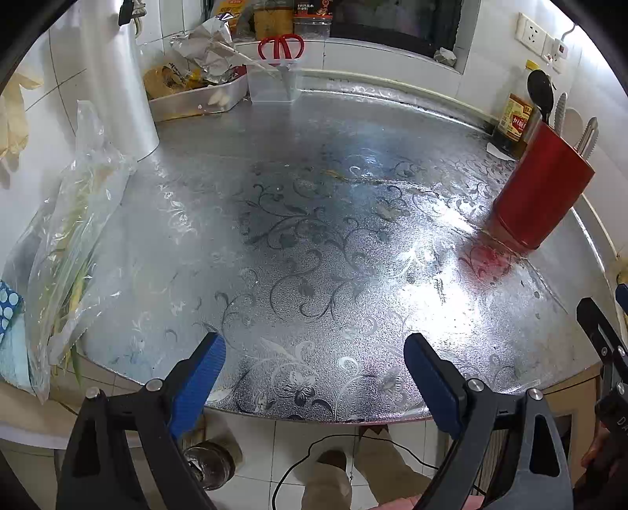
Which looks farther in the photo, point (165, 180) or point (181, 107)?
point (181, 107)

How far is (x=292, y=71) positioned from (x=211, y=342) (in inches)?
16.78

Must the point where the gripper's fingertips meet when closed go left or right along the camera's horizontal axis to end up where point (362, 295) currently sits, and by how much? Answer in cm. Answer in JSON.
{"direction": "right", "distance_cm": 3.8}

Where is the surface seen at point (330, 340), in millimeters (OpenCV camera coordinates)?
(12, 48, 160)

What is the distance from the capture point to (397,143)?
0.307 m

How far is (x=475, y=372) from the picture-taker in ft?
0.478

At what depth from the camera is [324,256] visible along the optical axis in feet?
0.642

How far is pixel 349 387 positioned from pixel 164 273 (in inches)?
6.75

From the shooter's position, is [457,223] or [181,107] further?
[181,107]

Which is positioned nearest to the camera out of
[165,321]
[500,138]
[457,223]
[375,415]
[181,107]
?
[375,415]

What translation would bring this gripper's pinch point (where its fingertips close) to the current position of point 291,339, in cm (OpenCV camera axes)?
(-1.4, 1.3, 2.9)

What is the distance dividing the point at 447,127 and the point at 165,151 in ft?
1.706

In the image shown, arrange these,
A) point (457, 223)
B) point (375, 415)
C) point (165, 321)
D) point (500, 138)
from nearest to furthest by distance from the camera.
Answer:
point (375, 415)
point (165, 321)
point (457, 223)
point (500, 138)

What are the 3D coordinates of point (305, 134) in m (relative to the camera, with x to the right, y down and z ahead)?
(-0.010, -0.187, 0.301)

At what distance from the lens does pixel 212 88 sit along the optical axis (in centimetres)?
29.9

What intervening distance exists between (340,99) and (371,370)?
1.548ft

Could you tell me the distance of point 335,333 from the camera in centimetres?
16.3

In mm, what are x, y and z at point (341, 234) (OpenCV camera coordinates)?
(25, -31, 209)

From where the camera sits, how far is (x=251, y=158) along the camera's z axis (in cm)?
26.7

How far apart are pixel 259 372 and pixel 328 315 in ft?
0.204

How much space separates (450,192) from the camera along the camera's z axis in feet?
0.834

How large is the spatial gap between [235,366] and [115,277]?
150mm

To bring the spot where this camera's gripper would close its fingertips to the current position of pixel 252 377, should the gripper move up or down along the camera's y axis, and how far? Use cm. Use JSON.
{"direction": "down", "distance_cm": 3.6}

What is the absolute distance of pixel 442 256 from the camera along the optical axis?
0.201m

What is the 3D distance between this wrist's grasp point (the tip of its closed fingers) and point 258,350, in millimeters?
48

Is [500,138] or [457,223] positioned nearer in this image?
[457,223]

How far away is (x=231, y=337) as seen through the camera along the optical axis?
15.8 centimetres
